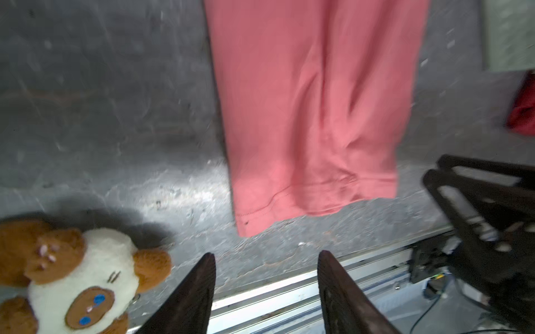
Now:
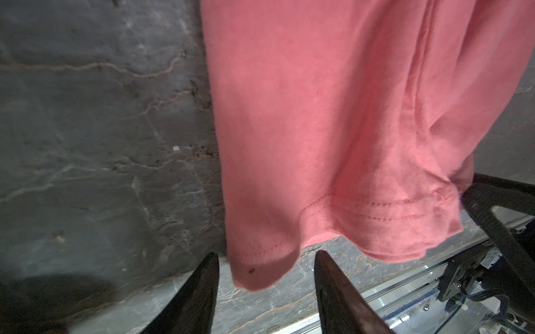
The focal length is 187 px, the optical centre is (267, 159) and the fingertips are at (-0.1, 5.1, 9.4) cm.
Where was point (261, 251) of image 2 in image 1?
[252, 211]
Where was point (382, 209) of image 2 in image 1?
[310, 187]
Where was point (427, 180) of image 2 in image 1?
[339, 172]
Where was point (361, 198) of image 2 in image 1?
[302, 183]
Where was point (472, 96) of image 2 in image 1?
[372, 126]
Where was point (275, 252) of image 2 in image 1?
[259, 214]
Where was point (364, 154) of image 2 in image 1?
[300, 160]
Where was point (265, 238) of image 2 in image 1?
[254, 206]
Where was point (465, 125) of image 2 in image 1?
[376, 141]
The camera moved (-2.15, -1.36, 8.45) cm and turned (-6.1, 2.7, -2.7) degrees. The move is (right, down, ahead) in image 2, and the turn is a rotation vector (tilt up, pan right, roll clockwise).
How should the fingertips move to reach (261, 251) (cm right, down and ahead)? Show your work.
Same point in image 1: (252, 211)
Lens distortion: small
With the camera's turn undone = (252, 211) rotated by (6.1, -2.7, 2.7) degrees = (242, 189)
Disparity in y = 189 - 251 = -62 px
Pixels from centre = 189 - 159 = 30 px
Depth = (focal length * move down - pixels from centre * move ahead) / disparity = (187 * (-1.36) - 30 * 8.45) / (-62) = (-254.32 - 253.5) / (-62) = -507.82 / (-62) = 8.2 cm
Right of the camera ~ -0.3 cm
Down from the camera ~ 3.8 cm
Offset = (right, down, depth) - fingertips = (-0.3, 3.8, 8.2) - (-0.1, 5.1, 9.4) = (-0.2, -1.3, -1.2) cm
Between the fingers? maybe
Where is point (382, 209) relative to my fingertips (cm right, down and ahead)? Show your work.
Same point in image 1: (310, 187)
Lens distortion: small
With the camera's turn undone = (310, 187) rotated by (6.1, -2.7, 2.7) degrees = (300, 168)
Disparity in x = 300 - 382 = -82 px
Pixels from centre = 300 - 267 = 33 px
Depth = (focal length * move right - pixels from centre * move ahead) / disparity = (187 * (-2.15) - 33 * 8.45) / (-82) = (-402.05 - 278.85) / (-82) = -680.9 / (-82) = 8.3 cm
Right of the camera = (x - centre x) * depth / focal length = (382 - 267) * 8.3 / 187 = 5.1 cm
Down from the camera = (y - centre y) * depth / focal length = (209 - 159) * 8.3 / 187 = 2.2 cm
Offset = (right, down, depth) - fingertips = (5.1, 2.2, 8.3) - (-0.1, 5.1, 9.4) = (5.2, -2.9, -1.1) cm
Between the fingers? no
